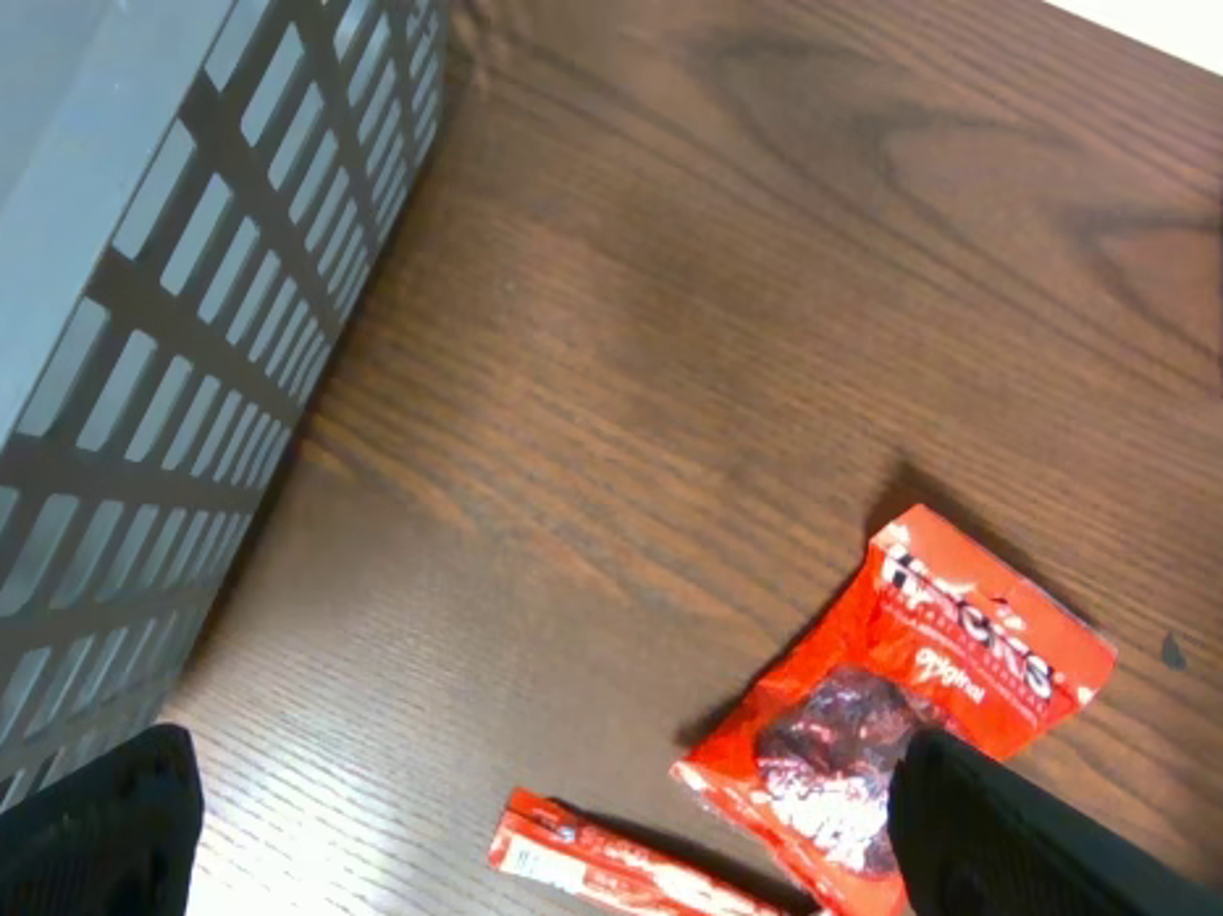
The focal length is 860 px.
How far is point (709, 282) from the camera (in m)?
0.396
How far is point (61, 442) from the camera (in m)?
0.158
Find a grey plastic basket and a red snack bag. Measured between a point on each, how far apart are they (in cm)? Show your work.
Grey plastic basket: pixel (87, 213), depth ≈ 12.0 cm
Red snack bag: pixel (943, 646), depth ≈ 34.8 cm
Offset across the image ≈ 25.4 cm
Depth offset = 34.8 - 12.0 = 22.8 cm
Total distance = √(offset across the image² + depth offset²) = √(25.4² + 22.8²) = 34.1 cm
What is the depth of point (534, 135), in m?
0.402
